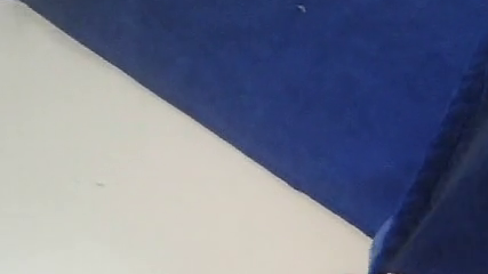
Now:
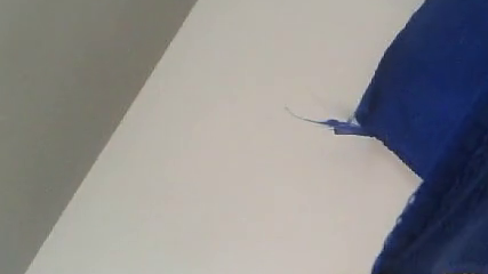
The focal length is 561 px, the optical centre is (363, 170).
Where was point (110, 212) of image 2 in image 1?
out of view
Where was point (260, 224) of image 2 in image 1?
out of view
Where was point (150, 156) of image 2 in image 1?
out of view
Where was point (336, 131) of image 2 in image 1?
out of view
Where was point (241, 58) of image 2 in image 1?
out of view
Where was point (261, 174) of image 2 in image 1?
out of view
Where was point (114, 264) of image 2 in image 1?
out of view
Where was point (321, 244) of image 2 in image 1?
out of view
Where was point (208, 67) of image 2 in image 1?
out of view
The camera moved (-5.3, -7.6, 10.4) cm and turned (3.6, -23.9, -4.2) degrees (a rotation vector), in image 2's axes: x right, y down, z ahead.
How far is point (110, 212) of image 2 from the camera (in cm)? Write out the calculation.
Match in image 1: out of view, so can't triangulate
Depth by eye ≈ 48.9 cm
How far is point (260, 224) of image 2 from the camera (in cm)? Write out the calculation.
Match in image 1: out of view, so can't triangulate
Depth by eye ≈ 40.5 cm
